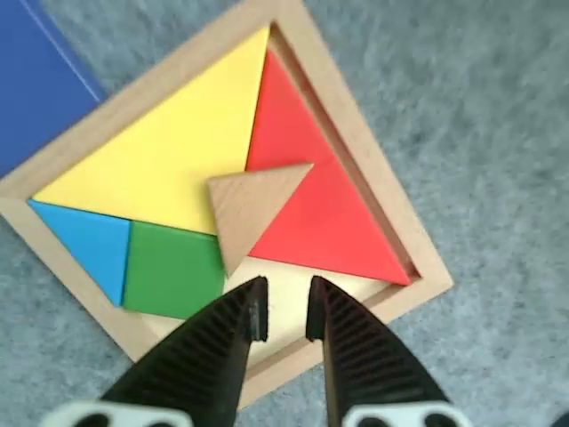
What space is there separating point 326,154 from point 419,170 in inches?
1.48

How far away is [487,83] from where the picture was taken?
140 mm

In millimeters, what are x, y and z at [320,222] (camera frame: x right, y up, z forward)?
(9, -3, 142)

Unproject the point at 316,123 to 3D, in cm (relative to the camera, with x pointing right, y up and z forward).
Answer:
(0.7, 3.1, 13.7)

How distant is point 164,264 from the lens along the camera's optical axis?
14.4 cm

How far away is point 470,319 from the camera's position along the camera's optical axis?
0.550ft

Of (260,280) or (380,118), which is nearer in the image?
(260,280)

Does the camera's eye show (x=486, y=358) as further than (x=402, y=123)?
Yes

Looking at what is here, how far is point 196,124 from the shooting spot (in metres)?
0.130

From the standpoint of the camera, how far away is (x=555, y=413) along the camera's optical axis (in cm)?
18.2

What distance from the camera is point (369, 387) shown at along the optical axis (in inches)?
3.22

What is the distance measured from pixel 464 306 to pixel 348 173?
0.251 ft

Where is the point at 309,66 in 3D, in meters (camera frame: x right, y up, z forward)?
(0.005, 0.048, 0.130)

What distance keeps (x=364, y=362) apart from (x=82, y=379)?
133 mm

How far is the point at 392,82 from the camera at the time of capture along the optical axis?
0.139m

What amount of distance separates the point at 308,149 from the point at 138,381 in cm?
8.5

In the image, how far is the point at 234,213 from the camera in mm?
138

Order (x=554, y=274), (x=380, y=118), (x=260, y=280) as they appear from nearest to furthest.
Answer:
(x=260, y=280) → (x=380, y=118) → (x=554, y=274)

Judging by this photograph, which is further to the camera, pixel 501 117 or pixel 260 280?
pixel 501 117

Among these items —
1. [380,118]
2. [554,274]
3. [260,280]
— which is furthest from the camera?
[554,274]

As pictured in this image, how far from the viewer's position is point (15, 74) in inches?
4.86

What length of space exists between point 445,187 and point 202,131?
3.57 inches
